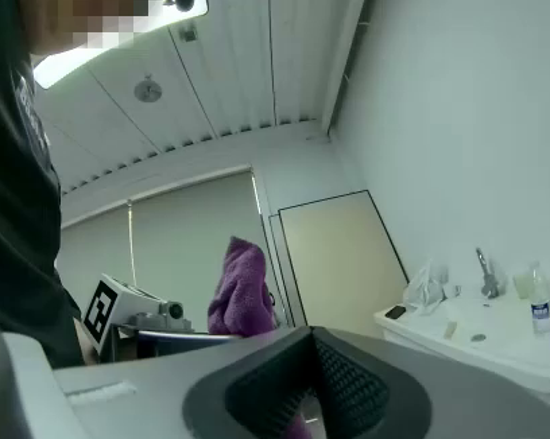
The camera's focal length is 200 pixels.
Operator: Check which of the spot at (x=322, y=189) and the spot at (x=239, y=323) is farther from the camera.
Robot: That would be the spot at (x=322, y=189).
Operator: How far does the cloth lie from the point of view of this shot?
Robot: Somewhere near 0.16 metres.
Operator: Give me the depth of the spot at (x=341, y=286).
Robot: About 1.52 metres from the camera.
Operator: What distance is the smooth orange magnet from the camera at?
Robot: I'd need a view that shows the smooth orange magnet, and this one doesn't.
